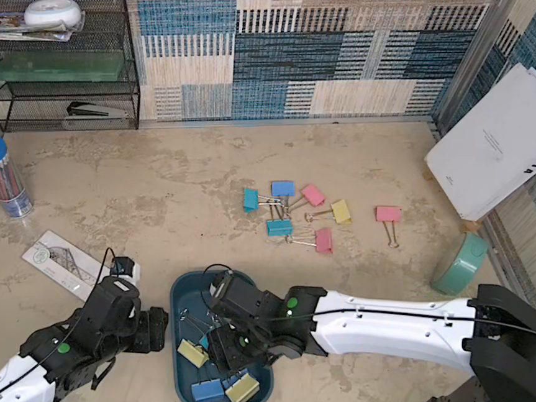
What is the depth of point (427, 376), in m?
0.839
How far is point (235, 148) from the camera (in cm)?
118.5
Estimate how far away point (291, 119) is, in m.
1.267
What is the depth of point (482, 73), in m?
1.099
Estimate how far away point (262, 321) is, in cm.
63.8
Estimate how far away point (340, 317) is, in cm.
56.1
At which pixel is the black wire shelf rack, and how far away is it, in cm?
(49, 59), 108.5 cm
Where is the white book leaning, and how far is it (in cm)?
(513, 133), 91.3 cm
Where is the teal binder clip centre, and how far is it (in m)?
(273, 228), 1.019 m
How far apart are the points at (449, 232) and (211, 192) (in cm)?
52.4
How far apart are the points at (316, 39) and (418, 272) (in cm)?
55.5
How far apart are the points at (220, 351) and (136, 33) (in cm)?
69.3
